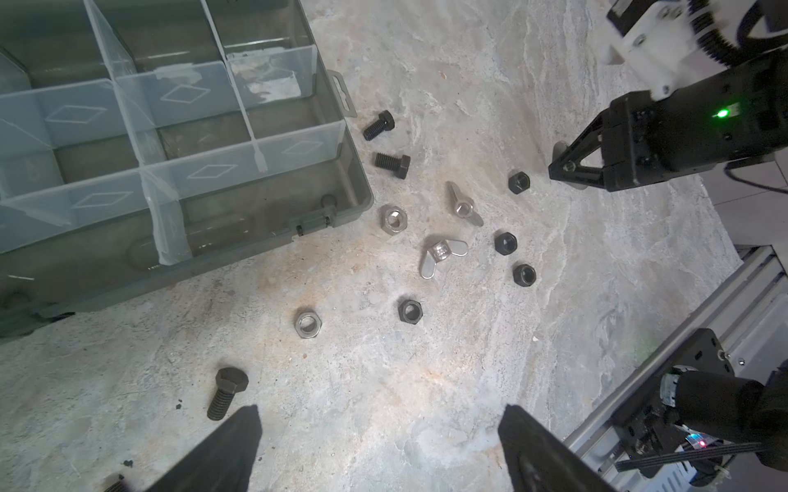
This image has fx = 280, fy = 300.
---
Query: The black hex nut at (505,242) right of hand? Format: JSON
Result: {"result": true}
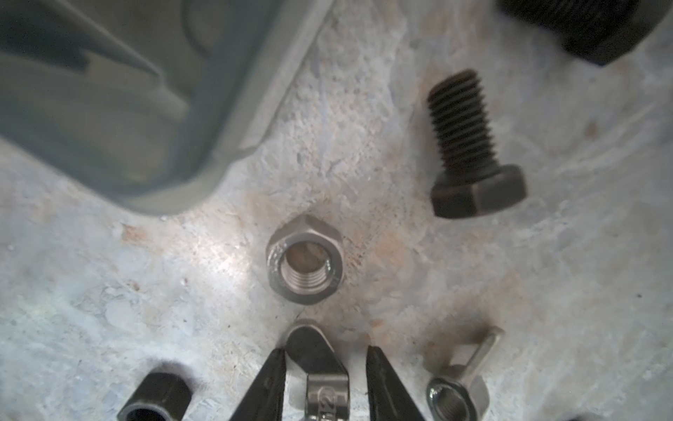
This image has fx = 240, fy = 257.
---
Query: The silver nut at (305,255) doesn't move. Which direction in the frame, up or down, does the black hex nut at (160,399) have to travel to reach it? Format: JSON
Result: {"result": "up"}
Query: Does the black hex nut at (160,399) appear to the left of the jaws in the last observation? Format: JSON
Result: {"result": true}
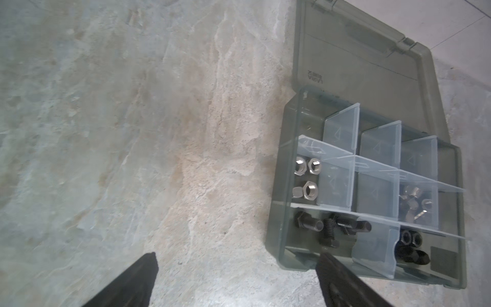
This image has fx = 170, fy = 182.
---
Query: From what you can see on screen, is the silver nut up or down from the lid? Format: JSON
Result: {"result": "down"}
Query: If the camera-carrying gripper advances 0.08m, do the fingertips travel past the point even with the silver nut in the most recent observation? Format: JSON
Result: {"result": false}
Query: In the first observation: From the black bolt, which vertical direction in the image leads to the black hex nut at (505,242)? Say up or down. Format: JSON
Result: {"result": "down"}
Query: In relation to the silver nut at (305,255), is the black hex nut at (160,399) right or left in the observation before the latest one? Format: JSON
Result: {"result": "left"}
